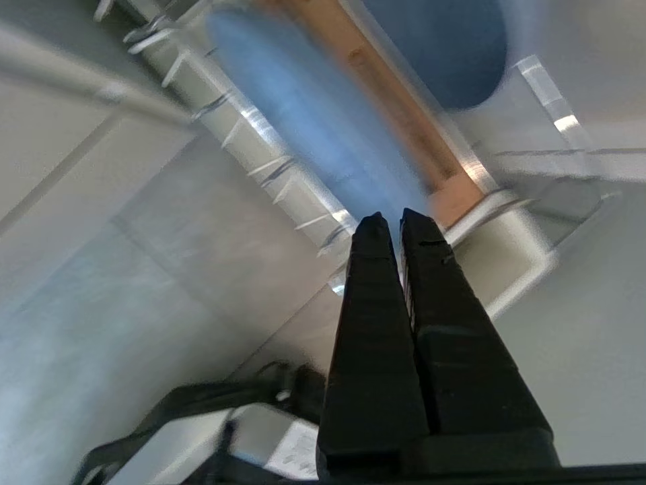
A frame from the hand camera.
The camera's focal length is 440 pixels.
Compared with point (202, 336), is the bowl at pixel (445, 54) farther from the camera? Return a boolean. false
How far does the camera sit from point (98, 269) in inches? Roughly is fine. 36 inches
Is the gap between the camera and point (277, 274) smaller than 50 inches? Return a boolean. true
